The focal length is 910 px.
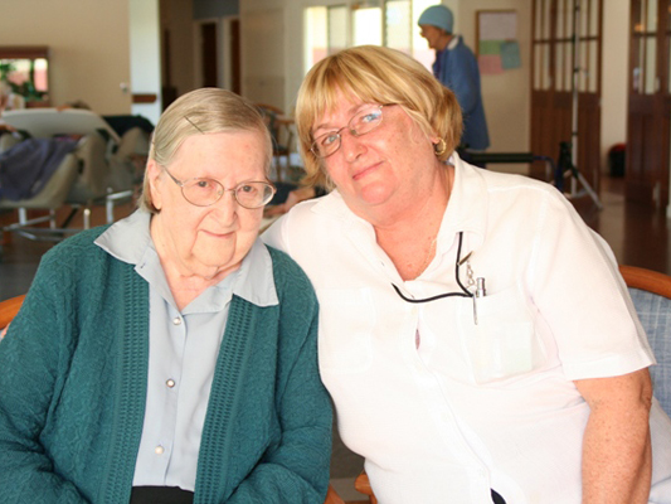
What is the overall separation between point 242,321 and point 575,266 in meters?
0.57

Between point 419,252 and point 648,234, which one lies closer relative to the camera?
point 419,252

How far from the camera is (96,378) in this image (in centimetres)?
148

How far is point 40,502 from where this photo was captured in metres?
1.43

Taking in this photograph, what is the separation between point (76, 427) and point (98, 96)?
10.8m

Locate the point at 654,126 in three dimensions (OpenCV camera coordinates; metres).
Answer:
(3.26, -1.28, 9.33)

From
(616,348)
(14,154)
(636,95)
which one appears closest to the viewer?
(616,348)

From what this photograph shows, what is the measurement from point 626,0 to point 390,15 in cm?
363

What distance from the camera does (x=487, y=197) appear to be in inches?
64.1

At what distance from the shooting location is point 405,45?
44.8 feet

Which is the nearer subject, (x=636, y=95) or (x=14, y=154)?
(x=14, y=154)

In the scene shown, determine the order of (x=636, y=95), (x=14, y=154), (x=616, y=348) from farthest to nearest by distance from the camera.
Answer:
(x=636, y=95) → (x=14, y=154) → (x=616, y=348)

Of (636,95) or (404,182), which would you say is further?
(636,95)

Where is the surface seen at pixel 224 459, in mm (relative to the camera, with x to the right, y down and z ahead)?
(-182, 341, 1495)

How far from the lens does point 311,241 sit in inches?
67.2

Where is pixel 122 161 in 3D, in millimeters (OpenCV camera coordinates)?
(-1682, -712, 7180)

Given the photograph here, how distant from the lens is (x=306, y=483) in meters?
1.54

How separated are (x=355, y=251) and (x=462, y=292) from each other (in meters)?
0.22

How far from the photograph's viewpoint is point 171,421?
1.50 metres

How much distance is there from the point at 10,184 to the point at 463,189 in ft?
18.6

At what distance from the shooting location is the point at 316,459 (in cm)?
156

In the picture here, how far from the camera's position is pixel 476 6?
1173cm

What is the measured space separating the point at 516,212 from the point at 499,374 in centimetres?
28
